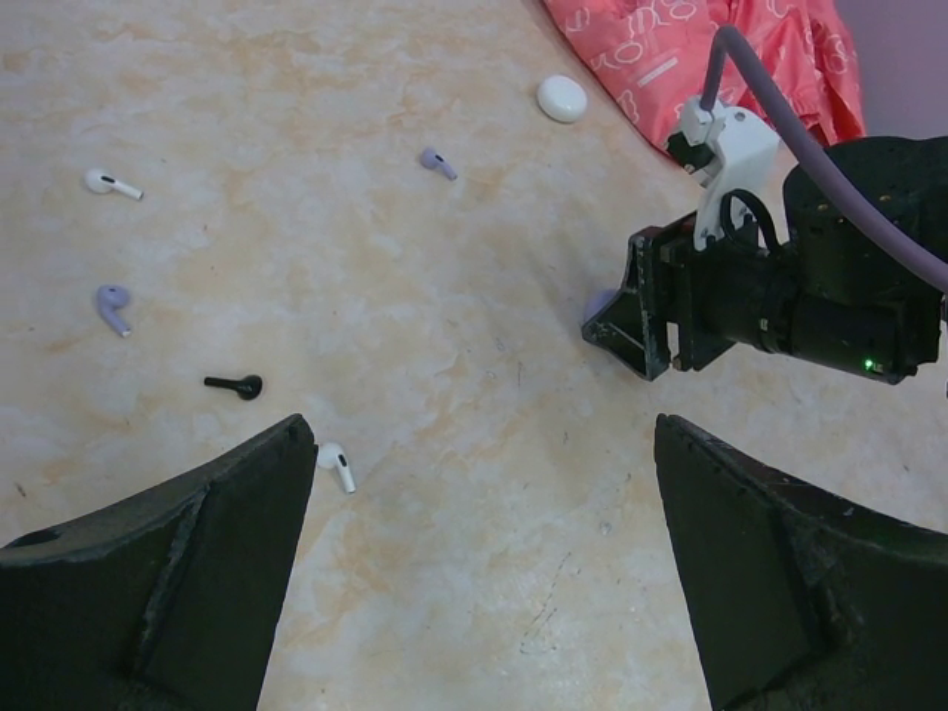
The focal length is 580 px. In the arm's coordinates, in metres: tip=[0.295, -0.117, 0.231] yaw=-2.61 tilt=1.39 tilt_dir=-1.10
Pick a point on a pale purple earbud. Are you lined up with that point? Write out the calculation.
Pale purple earbud: at (113, 296)
Spot straight below the gripper: (377, 565)
Error right in the picture ≈ -0.173 m
Error up in the picture ≈ 0.139 m
Picture right, in the arm's axes = (cos(yaw), sin(yaw)) = (cos(-2.61), sin(-2.61)) = (-0.862, -0.507)
Picture up, in the arm's axes = (-sin(yaw), cos(yaw)) = (0.507, -0.862)
Move = error right × picture right + error up × picture up = -0.173 × (-0.862, -0.507) + 0.139 × (0.507, -0.862) = (0.220, -0.032) m
New position = tip + move = (0.295, -0.117) + (0.220, -0.032) = (0.515, -0.149) m
Distance to move = √(0.220² + (-0.032)²) = 0.222 m
Lined up (within 0.02 m)? 0.222 ≥ 0.02, so no
